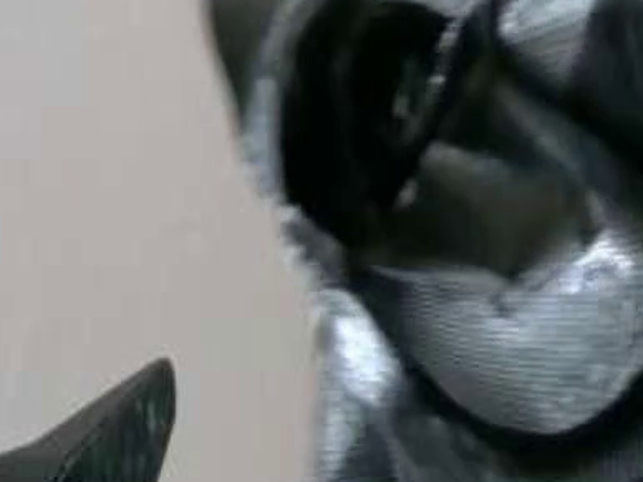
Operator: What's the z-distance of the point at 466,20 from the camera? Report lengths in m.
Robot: It's roughly 0.121 m from the lens.
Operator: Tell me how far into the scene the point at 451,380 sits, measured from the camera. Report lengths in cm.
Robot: It's roughly 11.6 cm from the lens.
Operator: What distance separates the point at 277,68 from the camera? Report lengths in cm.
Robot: It's 13.6 cm away.
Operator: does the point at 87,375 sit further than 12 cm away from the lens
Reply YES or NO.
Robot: YES
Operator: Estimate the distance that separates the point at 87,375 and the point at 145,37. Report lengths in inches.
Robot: Looks like 3.2 in.
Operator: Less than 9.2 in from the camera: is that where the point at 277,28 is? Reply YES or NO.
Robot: YES
